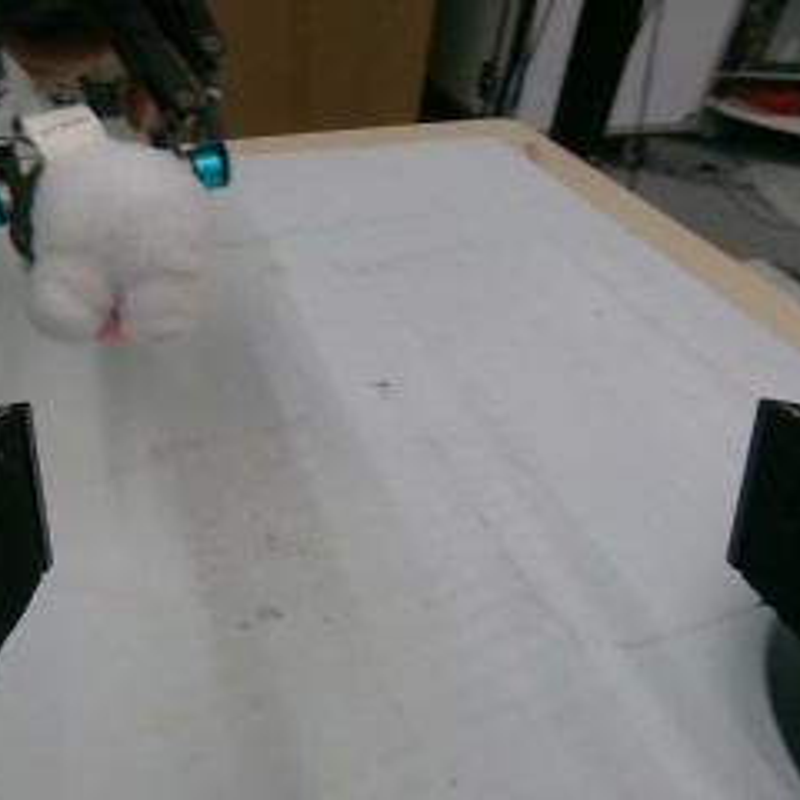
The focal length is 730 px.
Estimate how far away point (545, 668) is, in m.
0.255
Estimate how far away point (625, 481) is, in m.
0.329
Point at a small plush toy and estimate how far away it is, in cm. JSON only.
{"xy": [121, 215], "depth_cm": 17.7}
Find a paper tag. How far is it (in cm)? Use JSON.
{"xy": [68, 128], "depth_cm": 18.8}
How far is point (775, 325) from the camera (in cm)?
47.7
